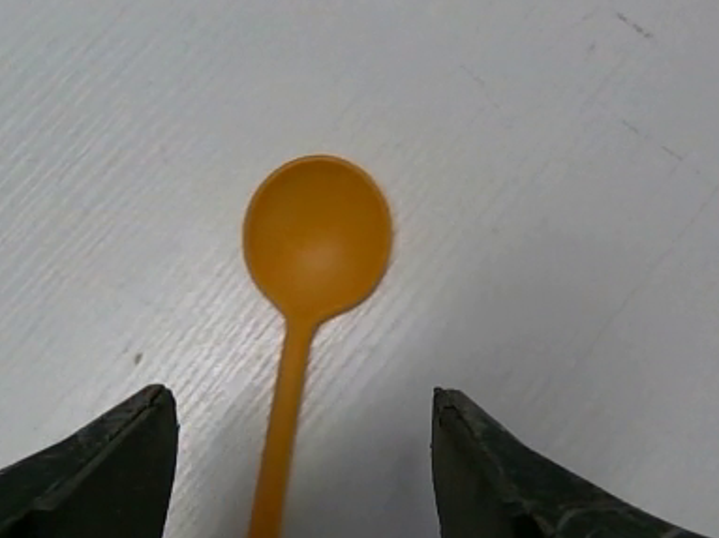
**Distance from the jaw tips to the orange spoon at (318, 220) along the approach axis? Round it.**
Approx. 7 cm

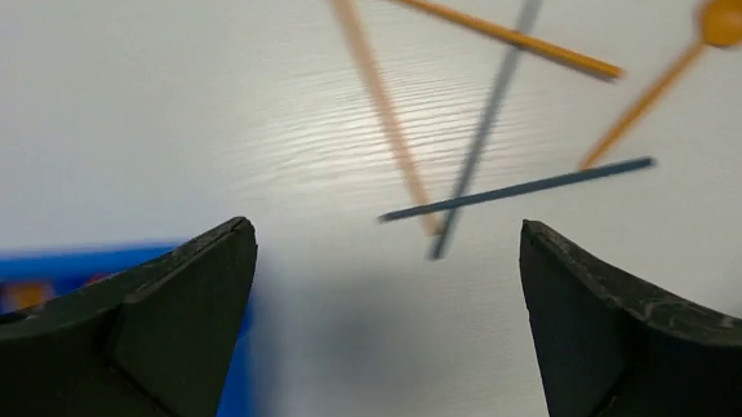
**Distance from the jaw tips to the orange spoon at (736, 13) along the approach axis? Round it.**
Approx. 23 cm

